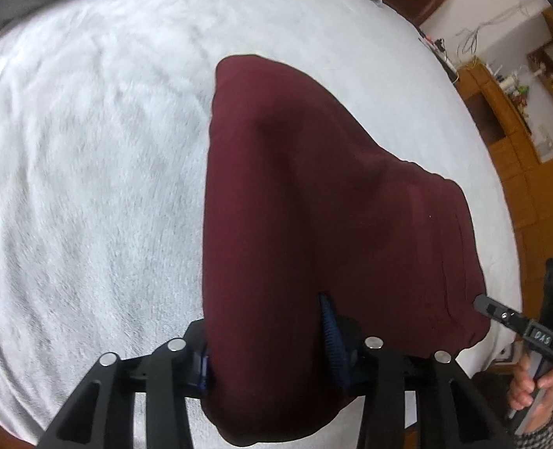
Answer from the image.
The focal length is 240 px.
Input: What's the straight distance from point (397,202) over to the bed at (79,166)?
Output: It comes to 23.7 centimetres.
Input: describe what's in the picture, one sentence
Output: A dark maroon piece of fabric lies on a pale cloth-covered surface with black gripper jaws at its near edge, while a hand and part of another black device show at the right near wooden furniture.
Input: What's the z-distance of point (110,290) from the camera?
Output: The depth is 11.3 centimetres.
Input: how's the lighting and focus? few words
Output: Soft, fairly even light, slightly soft focus
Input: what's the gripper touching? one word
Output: Fabric
Input: Would you say point (456,160) or the bed at (79,166) is farther from the camera?
Output: The farther one is point (456,160).
